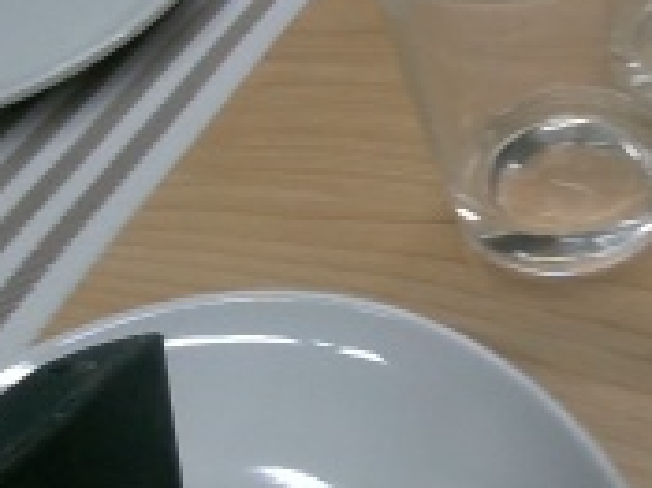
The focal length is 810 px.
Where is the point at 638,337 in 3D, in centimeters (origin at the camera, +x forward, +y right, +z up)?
(18.3, 7.4, -2.2)

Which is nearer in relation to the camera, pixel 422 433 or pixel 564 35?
pixel 564 35

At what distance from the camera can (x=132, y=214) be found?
0.28 metres

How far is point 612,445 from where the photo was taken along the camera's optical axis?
0.17m

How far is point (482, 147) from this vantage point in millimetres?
177

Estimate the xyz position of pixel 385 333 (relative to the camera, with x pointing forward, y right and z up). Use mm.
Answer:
(180, 13, -20)

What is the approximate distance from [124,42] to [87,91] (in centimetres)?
2.8

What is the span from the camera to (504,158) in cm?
17.6

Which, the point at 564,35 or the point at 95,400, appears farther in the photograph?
the point at 564,35

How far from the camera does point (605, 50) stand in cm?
15.2

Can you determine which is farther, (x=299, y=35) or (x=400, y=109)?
(x=299, y=35)

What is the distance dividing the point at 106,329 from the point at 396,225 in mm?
82

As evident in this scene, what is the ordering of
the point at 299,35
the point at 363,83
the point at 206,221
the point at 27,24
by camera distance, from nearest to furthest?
the point at 206,221, the point at 363,83, the point at 299,35, the point at 27,24

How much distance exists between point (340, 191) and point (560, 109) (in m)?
0.10

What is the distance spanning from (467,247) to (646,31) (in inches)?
3.34

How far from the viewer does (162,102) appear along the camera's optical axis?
0.32 metres

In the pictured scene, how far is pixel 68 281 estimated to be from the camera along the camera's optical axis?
0.866 ft

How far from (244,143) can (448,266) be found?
0.10 m

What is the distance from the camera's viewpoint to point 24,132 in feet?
1.09

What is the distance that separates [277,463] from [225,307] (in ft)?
0.13

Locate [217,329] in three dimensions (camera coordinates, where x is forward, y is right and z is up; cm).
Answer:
(19.9, -2.4, -2.0)

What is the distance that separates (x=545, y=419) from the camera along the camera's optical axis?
0.15 metres

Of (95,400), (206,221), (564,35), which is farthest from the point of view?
(206,221)
